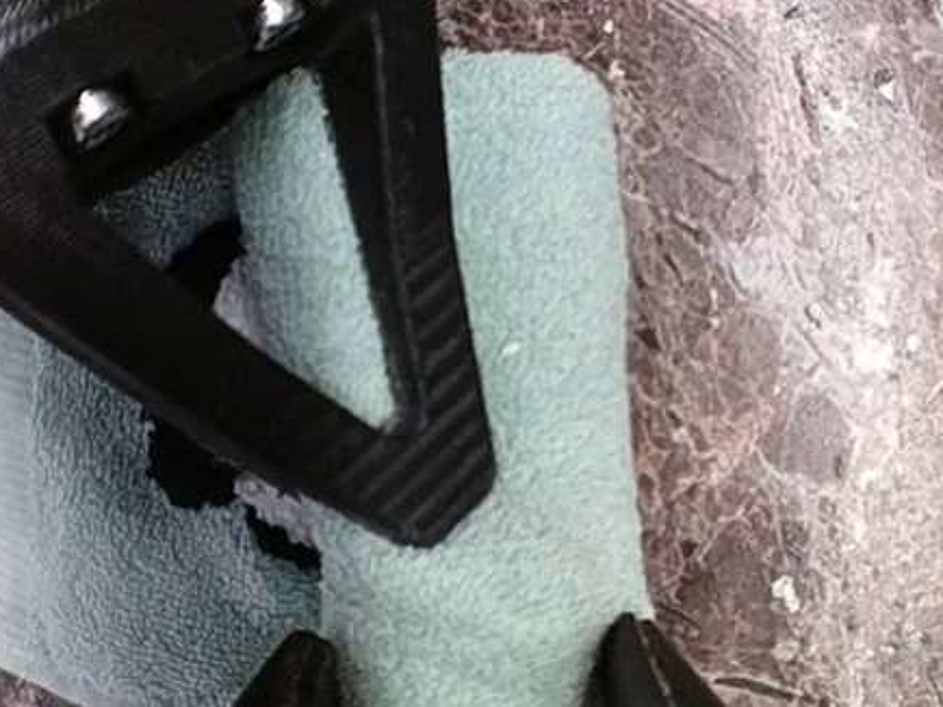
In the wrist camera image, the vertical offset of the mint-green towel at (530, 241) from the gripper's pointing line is 5.0 cm up.
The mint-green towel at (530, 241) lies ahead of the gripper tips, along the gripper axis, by 2.7 cm.
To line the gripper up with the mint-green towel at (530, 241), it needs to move 0.7 cm to the right.
